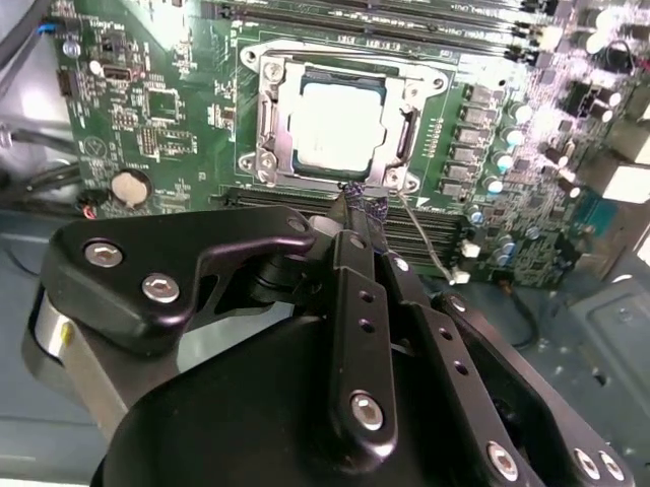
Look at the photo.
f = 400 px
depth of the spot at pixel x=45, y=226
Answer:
around 259 millimeters
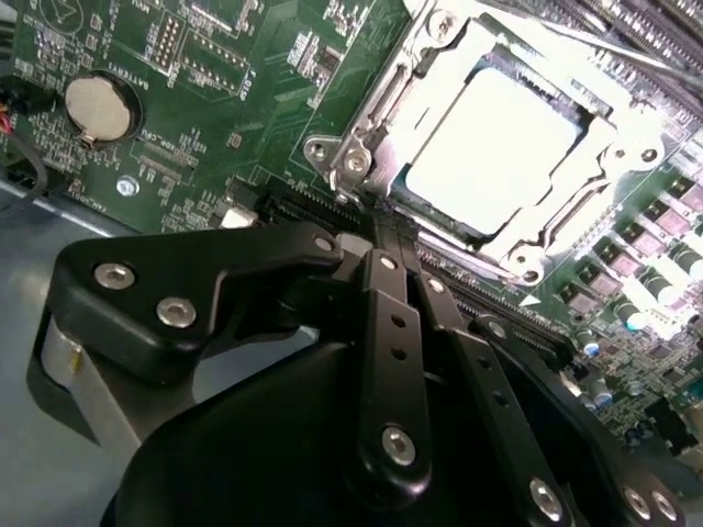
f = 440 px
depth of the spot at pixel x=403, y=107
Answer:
around 131 millimeters
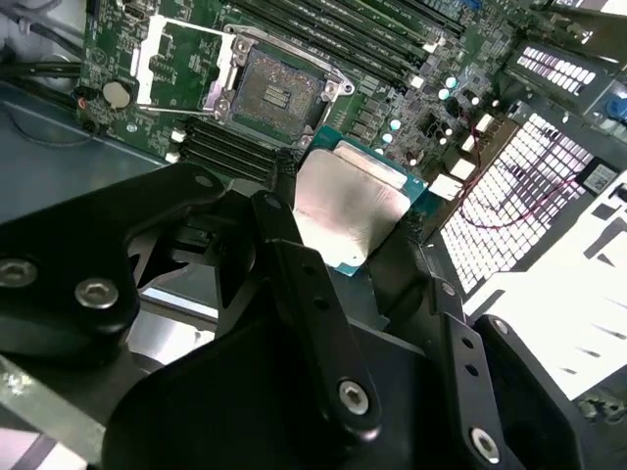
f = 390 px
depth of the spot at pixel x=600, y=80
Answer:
around 189 millimeters
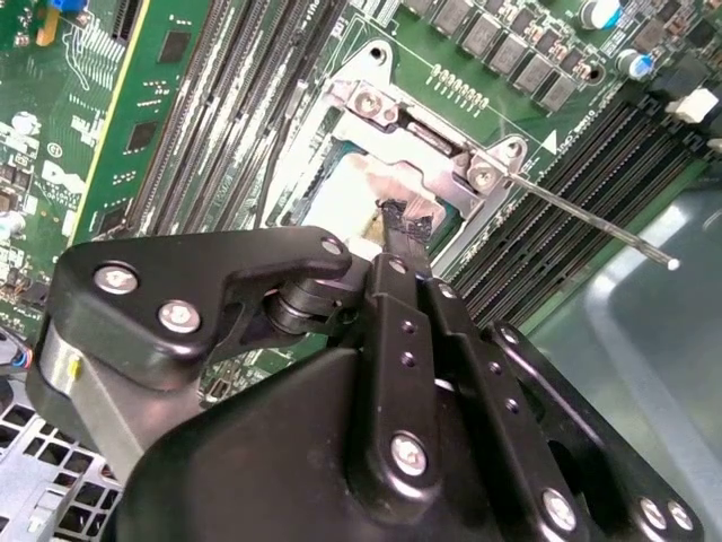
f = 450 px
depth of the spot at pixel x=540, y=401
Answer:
around 104 millimeters
